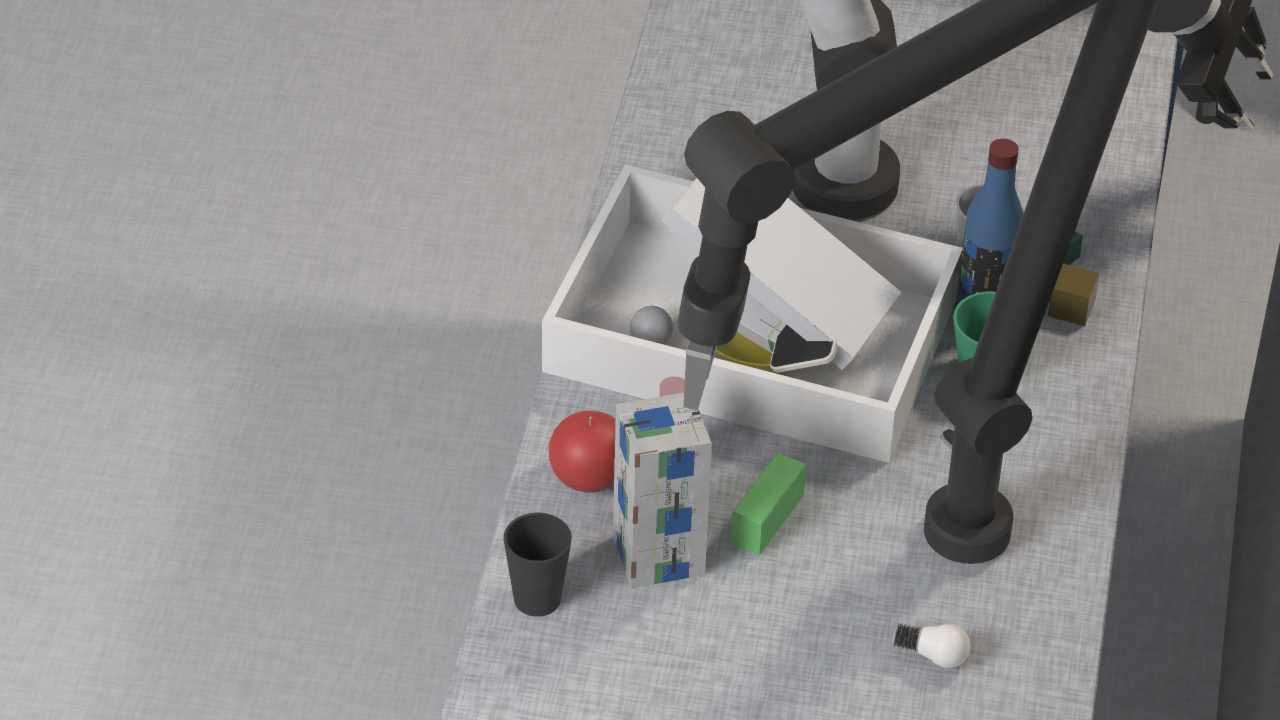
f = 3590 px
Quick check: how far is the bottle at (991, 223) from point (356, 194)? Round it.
5 feet
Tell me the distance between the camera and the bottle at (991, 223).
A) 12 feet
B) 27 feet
A
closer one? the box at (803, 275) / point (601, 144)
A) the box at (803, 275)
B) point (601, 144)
A
